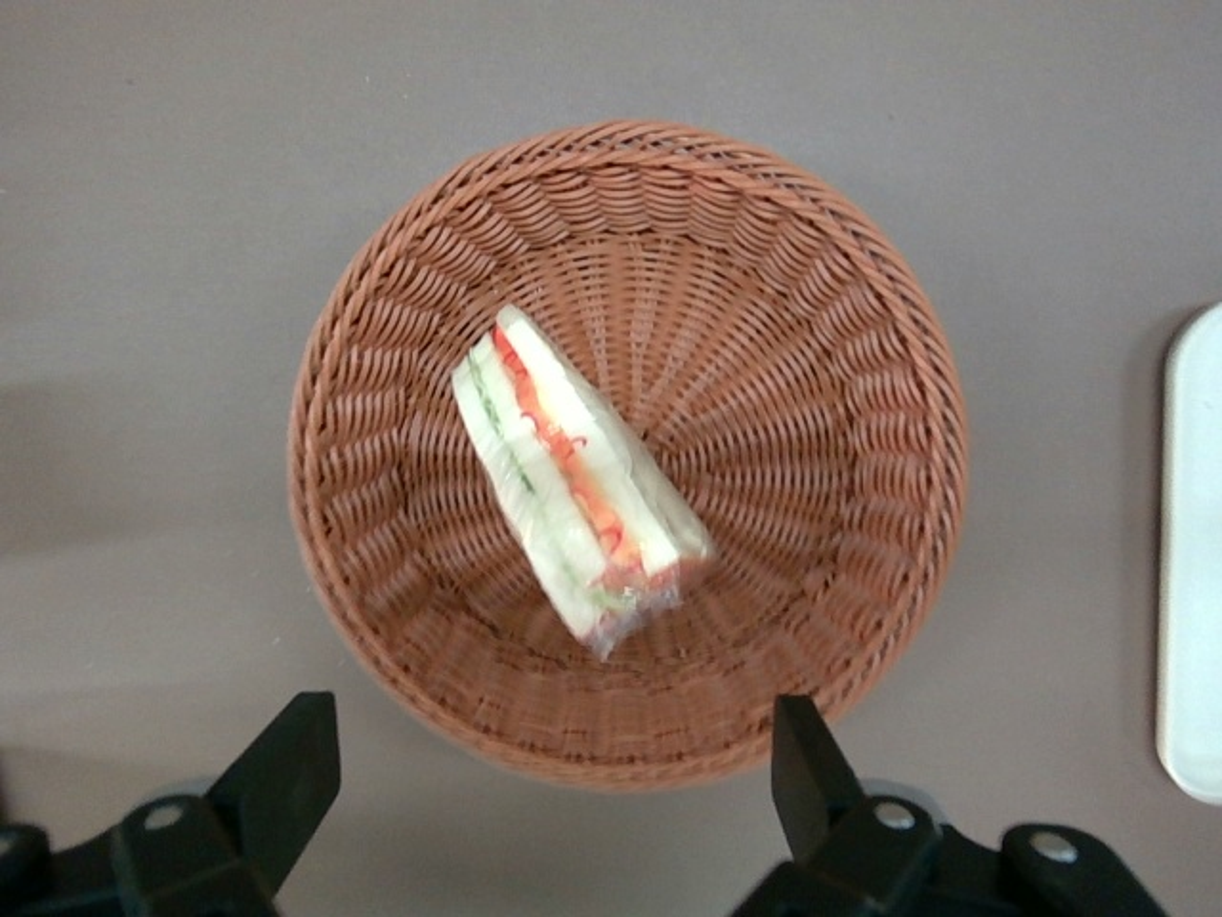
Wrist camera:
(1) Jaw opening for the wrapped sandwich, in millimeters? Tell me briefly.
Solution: My estimate is 57 mm.
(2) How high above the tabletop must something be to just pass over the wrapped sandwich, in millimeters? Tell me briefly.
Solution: It reaches 129 mm.
